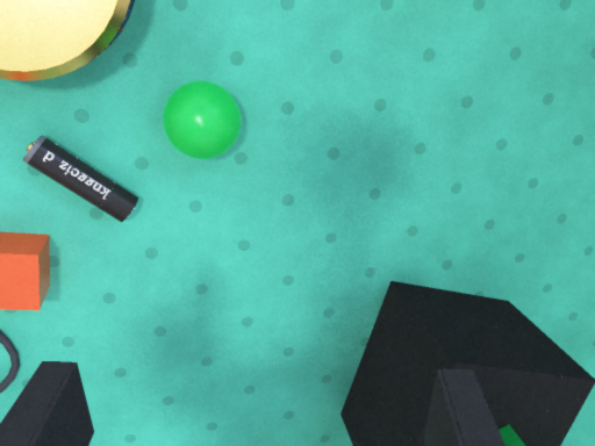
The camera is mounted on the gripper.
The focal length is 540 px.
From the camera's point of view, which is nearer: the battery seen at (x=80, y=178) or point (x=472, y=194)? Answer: battery seen at (x=80, y=178)
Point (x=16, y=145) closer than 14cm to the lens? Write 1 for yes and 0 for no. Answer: 0
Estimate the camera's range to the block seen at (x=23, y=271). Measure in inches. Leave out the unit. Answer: 9.5
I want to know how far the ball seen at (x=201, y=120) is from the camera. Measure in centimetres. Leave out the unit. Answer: 22.1
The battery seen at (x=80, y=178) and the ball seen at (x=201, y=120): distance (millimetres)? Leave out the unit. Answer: 64
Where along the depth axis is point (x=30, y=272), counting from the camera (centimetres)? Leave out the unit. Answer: 24.1
